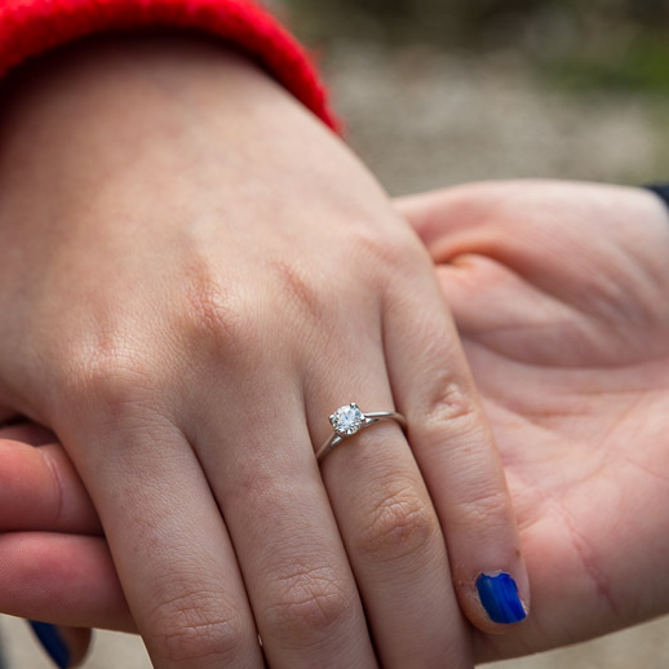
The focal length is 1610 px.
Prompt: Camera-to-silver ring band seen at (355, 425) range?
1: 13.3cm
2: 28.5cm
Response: 2

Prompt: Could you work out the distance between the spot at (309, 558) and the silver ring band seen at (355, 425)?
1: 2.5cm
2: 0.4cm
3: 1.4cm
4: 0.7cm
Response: 1

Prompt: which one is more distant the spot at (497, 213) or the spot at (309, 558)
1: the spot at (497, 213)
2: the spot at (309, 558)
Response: 1

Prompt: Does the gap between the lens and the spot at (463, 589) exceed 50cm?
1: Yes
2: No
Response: 2

